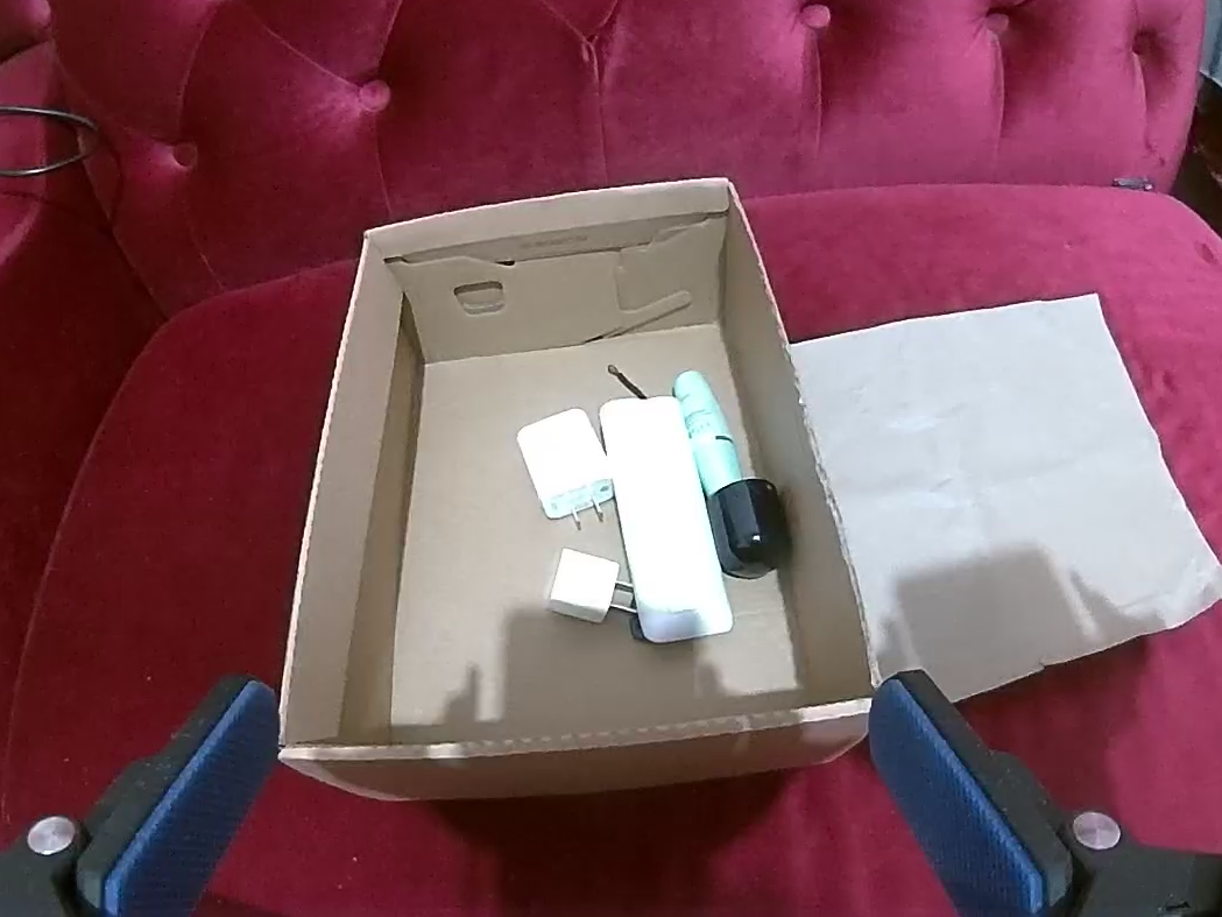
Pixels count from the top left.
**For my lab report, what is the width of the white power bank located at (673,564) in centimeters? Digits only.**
4

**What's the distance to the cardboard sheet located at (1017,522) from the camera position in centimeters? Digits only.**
36

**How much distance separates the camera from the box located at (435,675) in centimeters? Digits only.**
36

